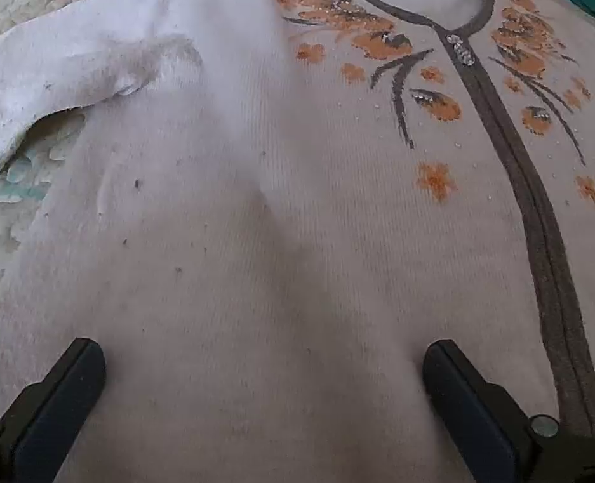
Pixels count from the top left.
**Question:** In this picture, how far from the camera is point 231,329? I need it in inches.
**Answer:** 4.6 inches or so.

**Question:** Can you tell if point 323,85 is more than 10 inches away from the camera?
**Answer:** No.

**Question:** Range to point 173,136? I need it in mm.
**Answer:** Approximately 161 millimeters.

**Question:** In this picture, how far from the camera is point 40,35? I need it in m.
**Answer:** The camera is 0.200 meters from point 40,35.

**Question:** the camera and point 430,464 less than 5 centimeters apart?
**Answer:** No.

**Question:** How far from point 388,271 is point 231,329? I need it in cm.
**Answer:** Close to 5.5 centimeters.

